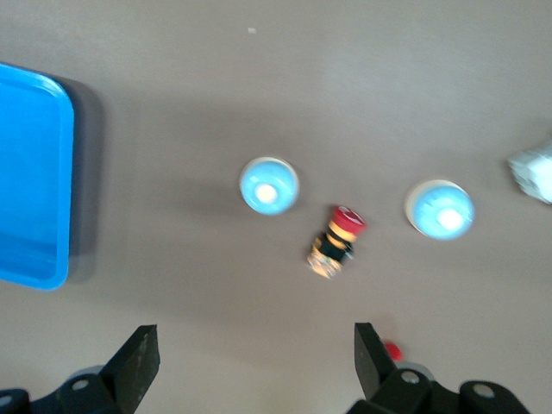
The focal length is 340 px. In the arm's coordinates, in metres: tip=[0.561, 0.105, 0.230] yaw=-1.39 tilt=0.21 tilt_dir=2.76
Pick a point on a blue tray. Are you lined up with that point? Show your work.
Blue tray: at (37, 116)
Spot straight below the gripper: (287, 209)
Error right in the image: about -0.292 m
Error up in the image: about 0.098 m
Image right, in the arm's axes = (cos(yaw), sin(yaw)) = (cos(-1.39), sin(-1.39)) = (0.180, -0.984)
Image up, in the arm's axes = (-sin(yaw), cos(yaw)) = (0.984, 0.180)
Move = error right * image right + error up * image up = -0.292 * (0.180, -0.984) + 0.098 * (0.984, 0.180) = (0.044, 0.305) m
Goal = tip + move = (0.561, 0.105) + (0.044, 0.305) = (0.605, 0.410) m
Length of the move = sqrt(0.044^2 + 0.305^2) = 0.308 m
Lined up (within 0.02 m)? 0.308 >= 0.02, so no
